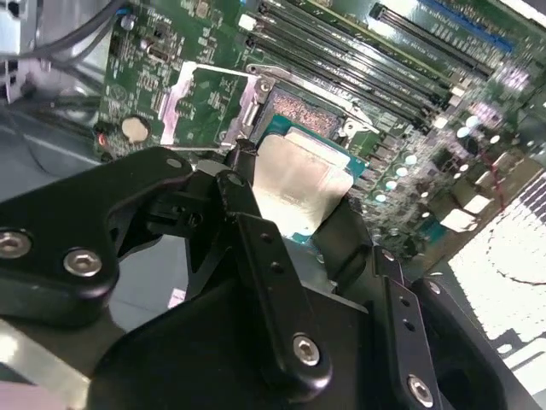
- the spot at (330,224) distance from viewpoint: 151 millimetres
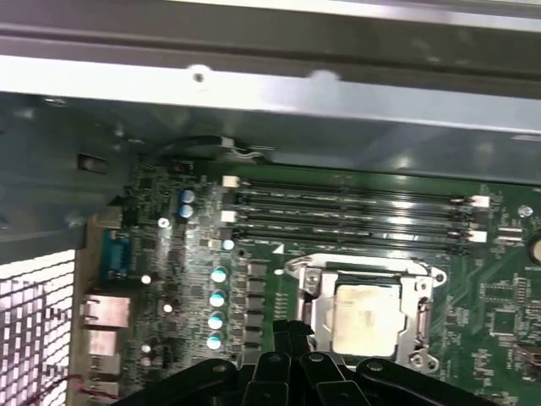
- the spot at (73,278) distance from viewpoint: 176 millimetres
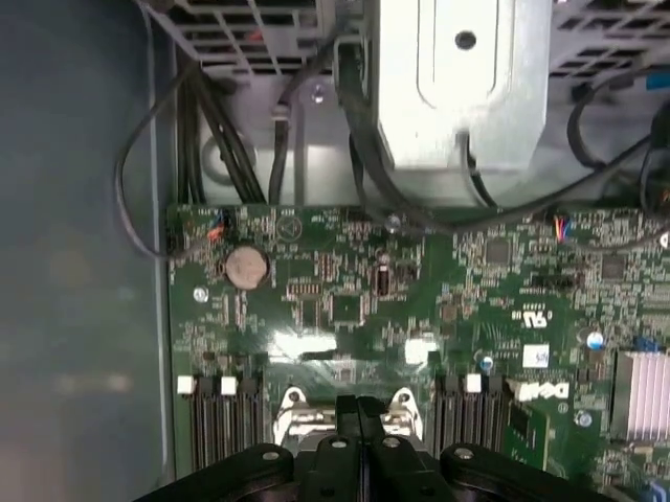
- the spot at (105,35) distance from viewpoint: 153 millimetres
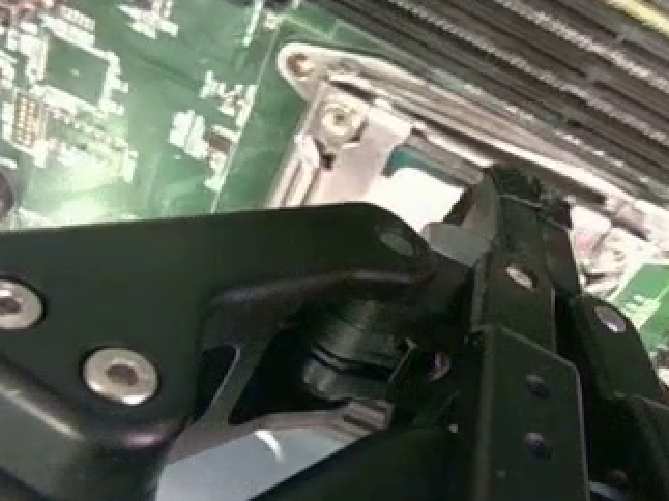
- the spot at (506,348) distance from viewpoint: 92 millimetres
